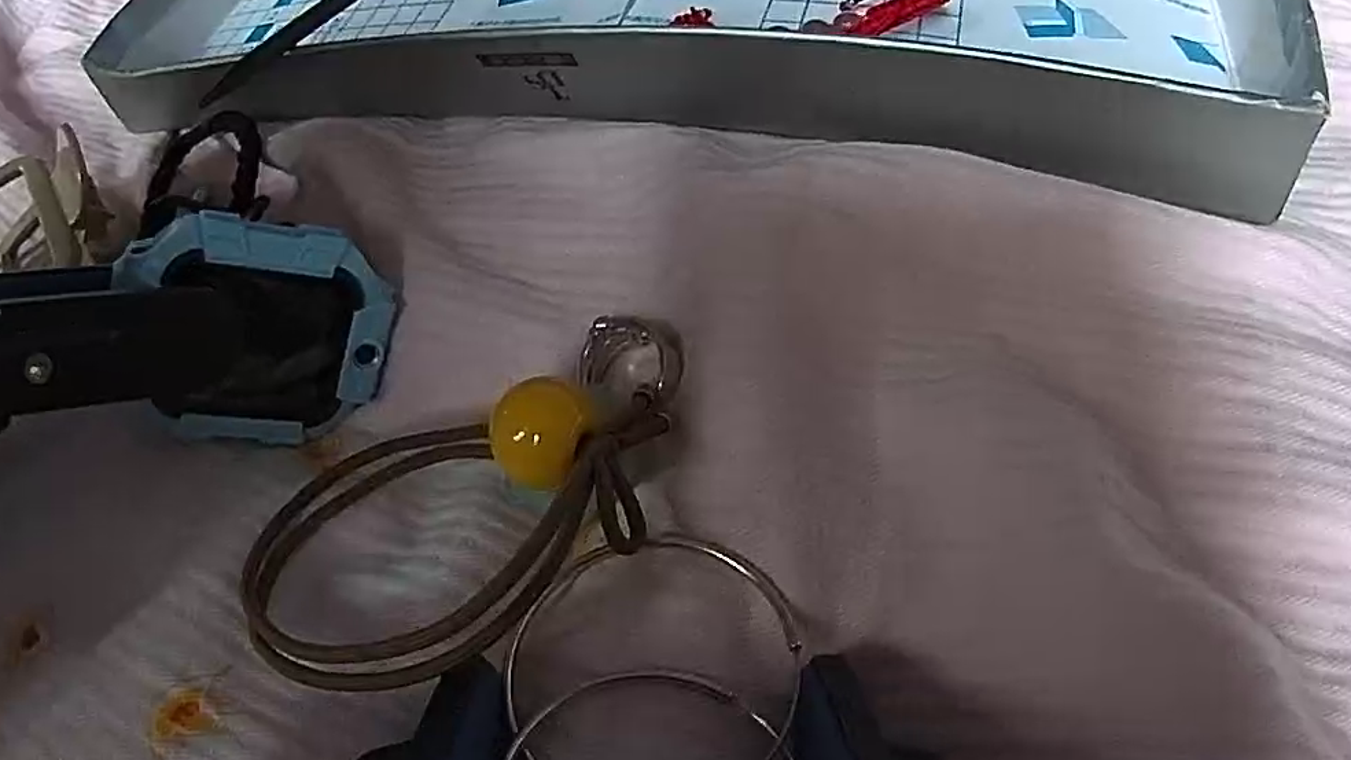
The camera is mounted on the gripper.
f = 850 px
Question: What depth does the camera see the yellow bead at (541, 415) at?
1) 13 centimeters
2) 3 centimeters
3) 7 centimeters
Answer: 1

Question: Would a 2.9 centimeters slot accommodate the yellow bead at (541, 415) widthwise?
1) No
2) Yes
Answer: 2

